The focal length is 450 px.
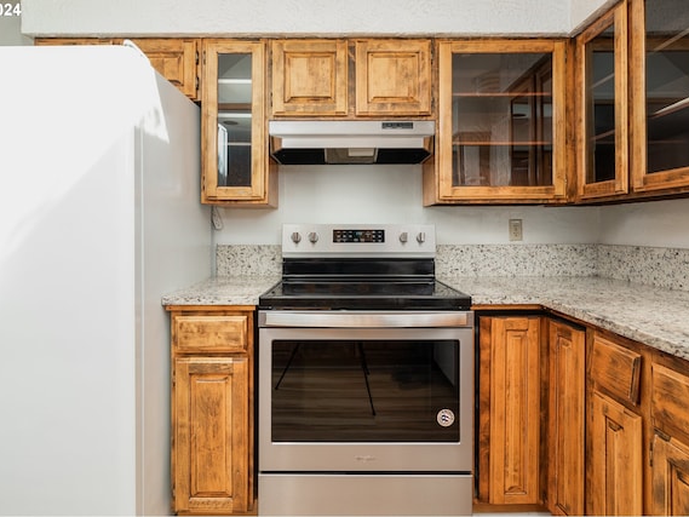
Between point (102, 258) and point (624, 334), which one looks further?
point (102, 258)

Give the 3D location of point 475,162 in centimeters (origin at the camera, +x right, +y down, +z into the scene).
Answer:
(61, -44, 209)

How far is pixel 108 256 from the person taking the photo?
147 centimetres

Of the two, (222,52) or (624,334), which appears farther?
(222,52)

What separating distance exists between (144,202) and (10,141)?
43 cm

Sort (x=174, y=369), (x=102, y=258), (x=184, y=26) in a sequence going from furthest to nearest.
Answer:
(x=184, y=26) → (x=174, y=369) → (x=102, y=258)

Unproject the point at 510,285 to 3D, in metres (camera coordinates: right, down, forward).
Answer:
(0.79, 0.13, 2.15)

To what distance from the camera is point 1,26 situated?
2.39 meters

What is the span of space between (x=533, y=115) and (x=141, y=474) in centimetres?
215

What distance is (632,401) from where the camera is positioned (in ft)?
4.01

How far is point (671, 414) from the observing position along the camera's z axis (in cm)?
108

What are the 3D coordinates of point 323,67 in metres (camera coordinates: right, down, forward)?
(-0.09, -0.88, 2.08)

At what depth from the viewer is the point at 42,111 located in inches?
57.5

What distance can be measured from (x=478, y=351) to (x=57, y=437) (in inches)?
58.6

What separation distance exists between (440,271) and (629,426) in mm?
1266

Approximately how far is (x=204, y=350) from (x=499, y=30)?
1878 millimetres

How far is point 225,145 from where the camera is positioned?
82.9 inches

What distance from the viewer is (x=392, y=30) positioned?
2.05 meters

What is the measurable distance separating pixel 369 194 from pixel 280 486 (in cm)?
145

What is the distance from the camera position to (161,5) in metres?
2.06

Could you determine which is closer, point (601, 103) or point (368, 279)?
point (601, 103)

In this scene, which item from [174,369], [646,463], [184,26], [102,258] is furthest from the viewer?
[184,26]

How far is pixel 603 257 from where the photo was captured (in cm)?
237
